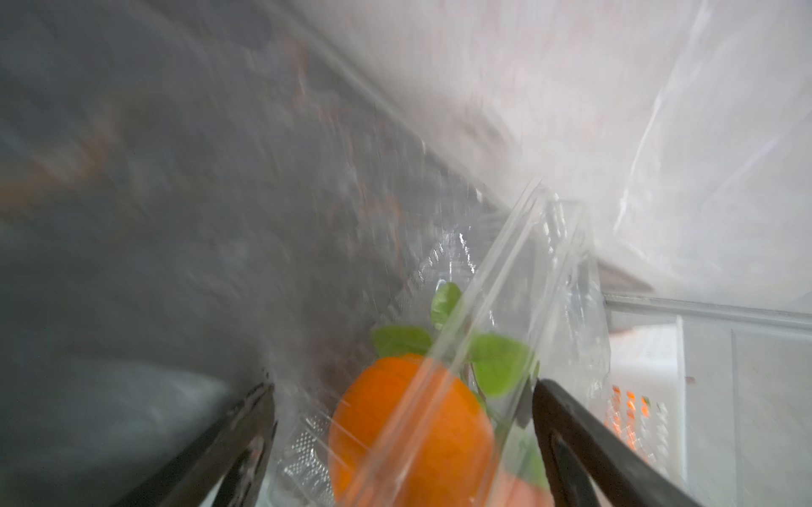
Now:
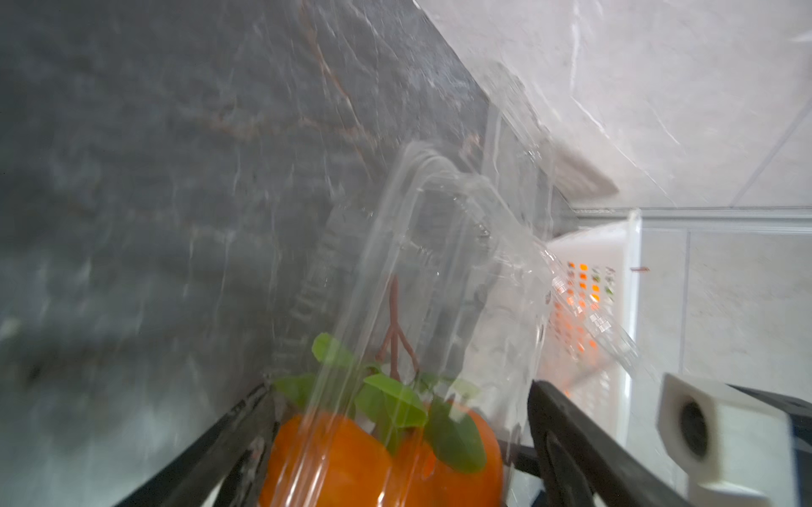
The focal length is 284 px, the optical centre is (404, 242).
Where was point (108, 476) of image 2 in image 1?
out of view
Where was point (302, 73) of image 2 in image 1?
[393, 309]
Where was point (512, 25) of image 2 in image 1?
[562, 194]
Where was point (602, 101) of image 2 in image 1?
[645, 240]
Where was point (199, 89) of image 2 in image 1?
[319, 372]
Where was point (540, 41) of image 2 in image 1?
[588, 204]
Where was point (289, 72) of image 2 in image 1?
[384, 314]
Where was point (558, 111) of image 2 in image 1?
[599, 241]
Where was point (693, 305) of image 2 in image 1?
[746, 414]
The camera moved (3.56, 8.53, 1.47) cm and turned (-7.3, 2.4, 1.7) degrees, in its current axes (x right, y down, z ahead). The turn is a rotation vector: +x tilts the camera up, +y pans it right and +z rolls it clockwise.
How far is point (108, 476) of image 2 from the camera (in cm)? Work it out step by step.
In image 1: out of view, so can't triangulate
Depth by eye ≈ 8.9 cm
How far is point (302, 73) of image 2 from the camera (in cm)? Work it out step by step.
In image 1: (393, 309)
Lens distortion: small, but non-square pixels can throw off triangulation
Depth by eye ≈ 12.9 cm
